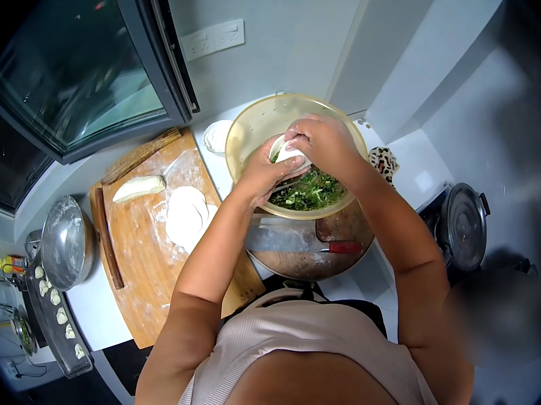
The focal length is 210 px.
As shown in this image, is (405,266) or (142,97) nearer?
(405,266)

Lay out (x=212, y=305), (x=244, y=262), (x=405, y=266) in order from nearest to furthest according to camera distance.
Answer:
(x=405, y=266), (x=212, y=305), (x=244, y=262)

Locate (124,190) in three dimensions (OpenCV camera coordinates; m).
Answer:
(-0.481, -0.046, 0.564)

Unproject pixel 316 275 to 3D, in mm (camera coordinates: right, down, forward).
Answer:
(115, 183, 493)

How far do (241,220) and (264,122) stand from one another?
46.7 centimetres

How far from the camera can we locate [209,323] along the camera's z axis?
0.875 feet

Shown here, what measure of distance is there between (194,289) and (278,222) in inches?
11.55

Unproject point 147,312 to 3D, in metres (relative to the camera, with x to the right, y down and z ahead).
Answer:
(-0.386, 0.336, 0.499)

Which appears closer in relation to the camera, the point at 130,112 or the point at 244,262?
the point at 244,262

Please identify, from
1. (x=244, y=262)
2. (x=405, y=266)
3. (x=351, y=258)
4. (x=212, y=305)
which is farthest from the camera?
(x=244, y=262)

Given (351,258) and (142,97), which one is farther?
(142,97)

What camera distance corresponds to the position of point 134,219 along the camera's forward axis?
23.16 inches

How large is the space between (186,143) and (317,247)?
554mm

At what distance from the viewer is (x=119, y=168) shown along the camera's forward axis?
1.936ft

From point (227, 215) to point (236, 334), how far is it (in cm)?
17.9

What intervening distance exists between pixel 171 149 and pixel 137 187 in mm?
186

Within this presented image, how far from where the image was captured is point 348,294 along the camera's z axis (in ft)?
4.132

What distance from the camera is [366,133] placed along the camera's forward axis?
760mm

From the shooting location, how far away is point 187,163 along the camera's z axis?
0.652m

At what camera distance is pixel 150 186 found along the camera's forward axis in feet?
1.915

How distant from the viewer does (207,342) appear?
226 millimetres

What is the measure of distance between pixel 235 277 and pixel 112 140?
64.1cm

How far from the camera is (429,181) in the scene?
1.825m
